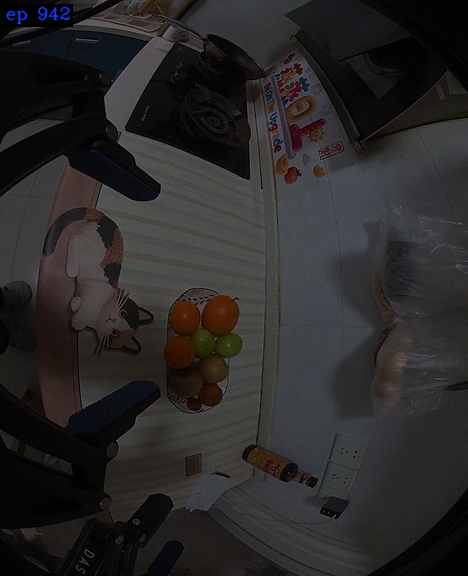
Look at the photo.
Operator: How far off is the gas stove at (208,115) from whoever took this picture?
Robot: 531 millimetres
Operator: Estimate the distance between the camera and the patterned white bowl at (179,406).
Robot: 414 millimetres
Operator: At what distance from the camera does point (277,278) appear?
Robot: 611 millimetres
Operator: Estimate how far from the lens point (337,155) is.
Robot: 462 millimetres
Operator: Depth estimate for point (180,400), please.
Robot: 429 millimetres
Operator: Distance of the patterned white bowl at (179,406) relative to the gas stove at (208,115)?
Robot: 798 millimetres
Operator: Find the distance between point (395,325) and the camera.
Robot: 312 millimetres
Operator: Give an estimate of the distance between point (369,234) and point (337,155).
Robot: 249 millimetres
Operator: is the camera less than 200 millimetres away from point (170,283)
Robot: No
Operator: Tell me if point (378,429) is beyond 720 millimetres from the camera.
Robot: No
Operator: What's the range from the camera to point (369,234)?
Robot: 404 millimetres
